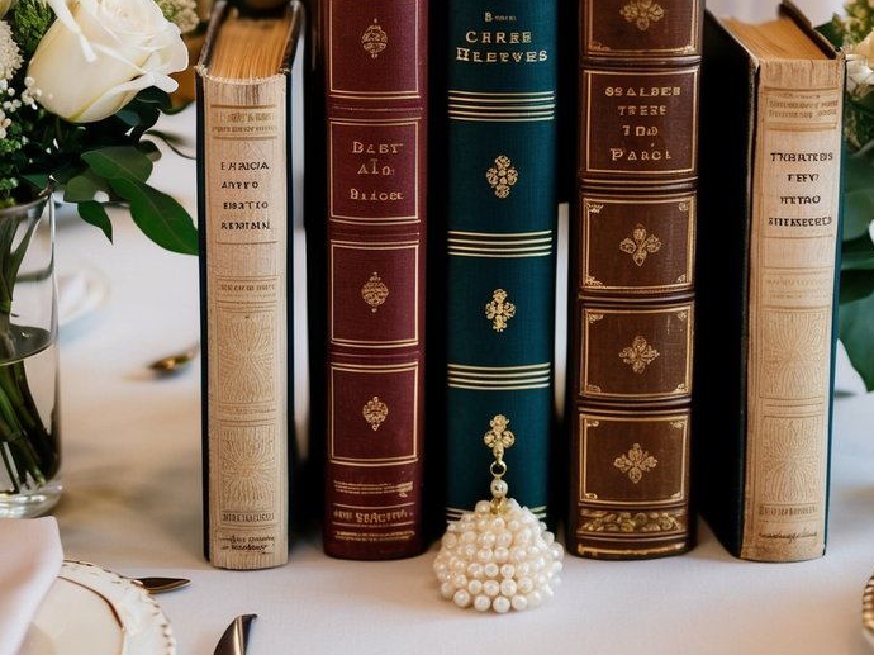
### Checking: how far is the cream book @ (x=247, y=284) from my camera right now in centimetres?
90.4

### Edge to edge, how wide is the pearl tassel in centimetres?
4.4

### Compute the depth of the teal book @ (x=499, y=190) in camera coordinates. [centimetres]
92.0

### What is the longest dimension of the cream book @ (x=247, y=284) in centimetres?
19.4

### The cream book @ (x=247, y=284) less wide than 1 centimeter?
Nope.

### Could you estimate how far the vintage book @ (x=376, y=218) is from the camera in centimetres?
91.6

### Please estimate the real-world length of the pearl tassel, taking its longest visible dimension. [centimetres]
6.9

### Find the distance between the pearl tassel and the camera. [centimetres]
90.8

